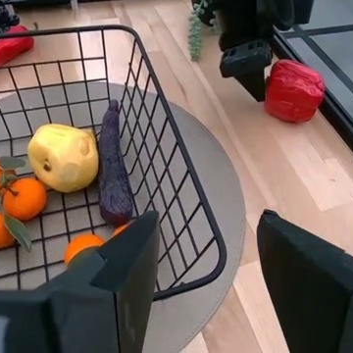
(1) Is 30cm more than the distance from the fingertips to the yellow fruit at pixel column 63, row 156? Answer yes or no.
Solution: yes
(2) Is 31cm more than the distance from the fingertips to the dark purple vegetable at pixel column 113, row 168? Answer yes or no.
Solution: yes
